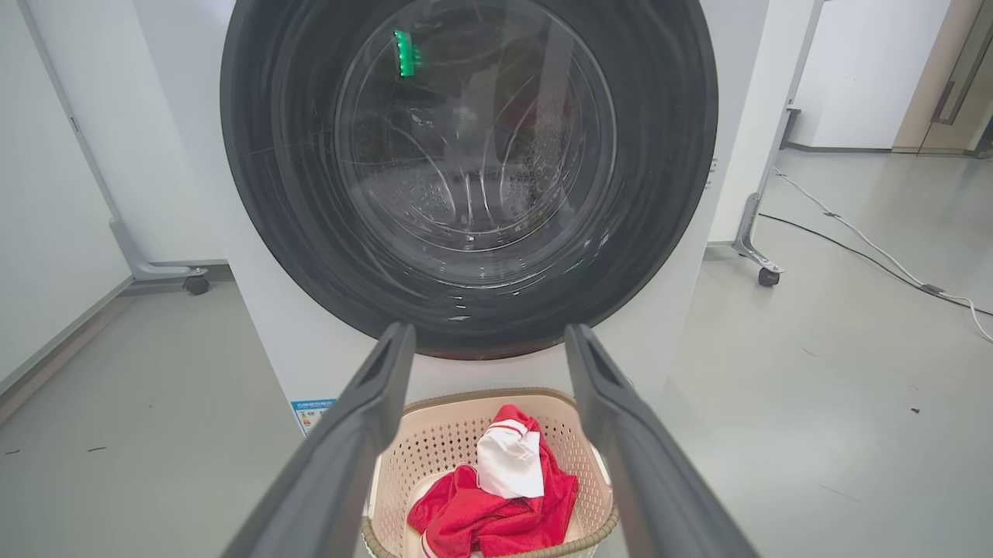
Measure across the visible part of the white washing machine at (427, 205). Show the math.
Real size ≈ 56.8 cm
Edge pixels: (207, 205), (714, 205)
Size in the image = 714 - 207 = 507 px
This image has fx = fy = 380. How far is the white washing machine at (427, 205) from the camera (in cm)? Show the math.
Distance = focal length * real size / size in the image = 380 * 56.8 / 507 = 42.6 cm
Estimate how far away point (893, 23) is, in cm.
233.7
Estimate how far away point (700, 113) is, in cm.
34.3
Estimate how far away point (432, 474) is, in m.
0.56
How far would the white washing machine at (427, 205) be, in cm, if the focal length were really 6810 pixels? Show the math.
Distance = focal length * real size / size in the image = 6810 * 56.8 / 507 = 762.9 cm
